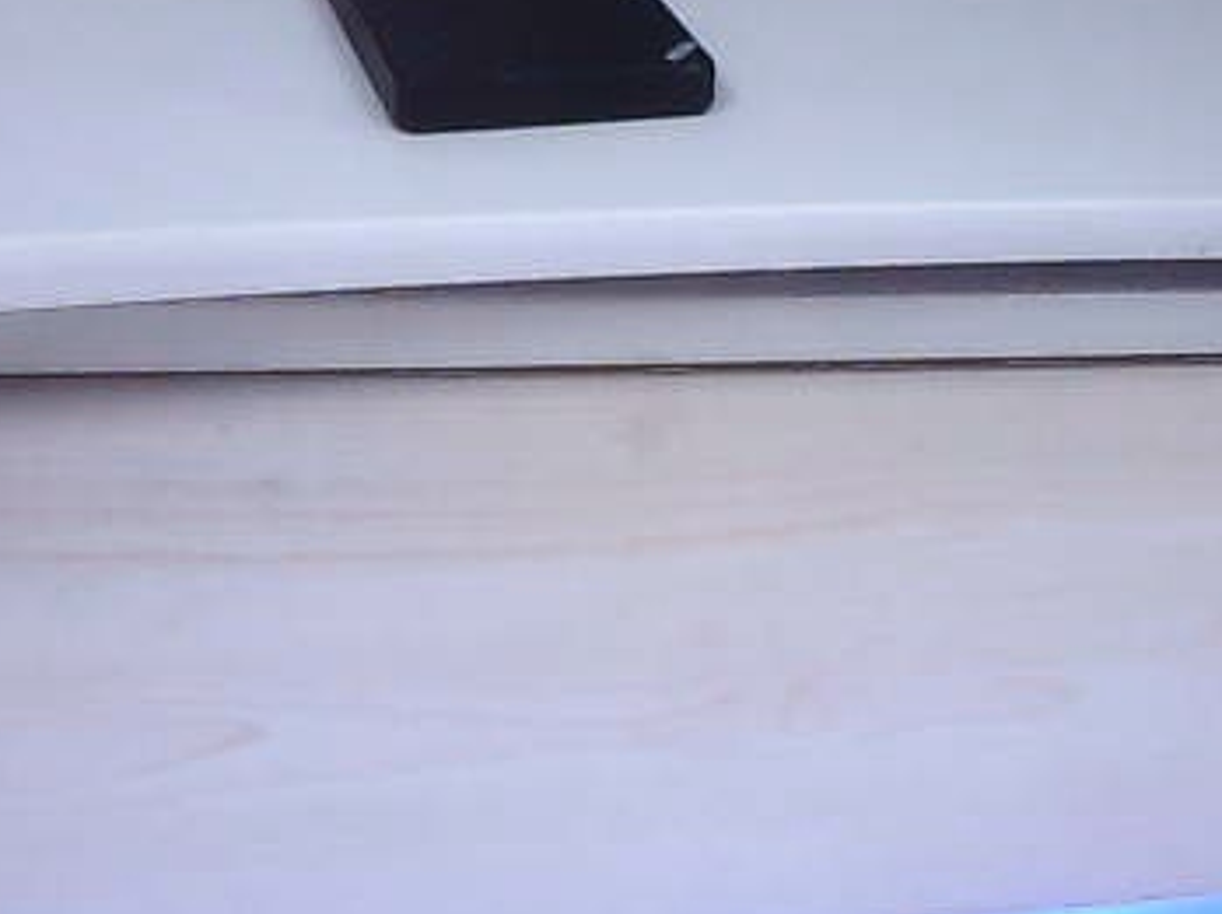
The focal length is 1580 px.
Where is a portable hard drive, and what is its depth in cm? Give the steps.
Location: (491, 12)
Endpoints: (337, 15), (674, 15)
Size in the image = 674 - 337 = 337 px
Physical size ≈ 8.4 cm
Depth = focal length · physical size / size in the image = 1580 · 8.4 / 337 = 39.4 cm
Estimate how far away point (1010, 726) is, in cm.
32.2
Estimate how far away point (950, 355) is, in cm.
41.0
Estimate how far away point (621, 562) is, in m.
0.346
